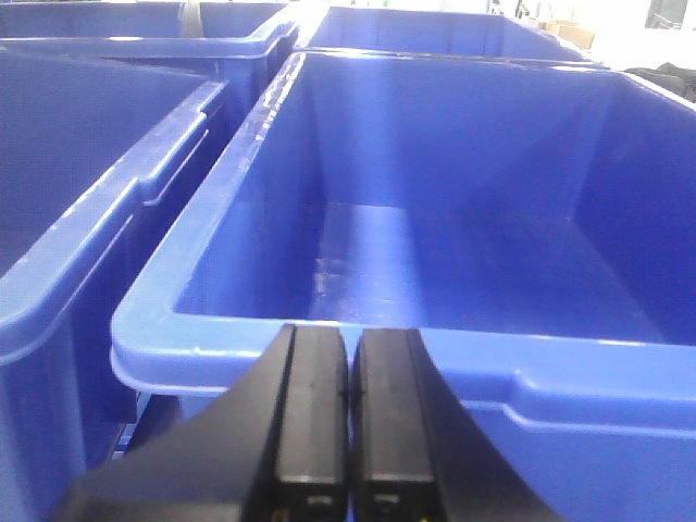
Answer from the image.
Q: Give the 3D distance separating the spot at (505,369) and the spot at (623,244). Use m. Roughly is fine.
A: Measured point to point, the spot at (505,369) and the spot at (623,244) are 0.43 metres apart.
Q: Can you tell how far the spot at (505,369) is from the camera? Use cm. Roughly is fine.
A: From the viewpoint of this photo, the spot at (505,369) is 14 centimetres away.
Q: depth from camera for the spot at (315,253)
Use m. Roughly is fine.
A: The range from the camera to the spot at (315,253) is 0.53 metres.
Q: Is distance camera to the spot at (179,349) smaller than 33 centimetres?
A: Yes
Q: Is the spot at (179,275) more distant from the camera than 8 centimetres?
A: Yes
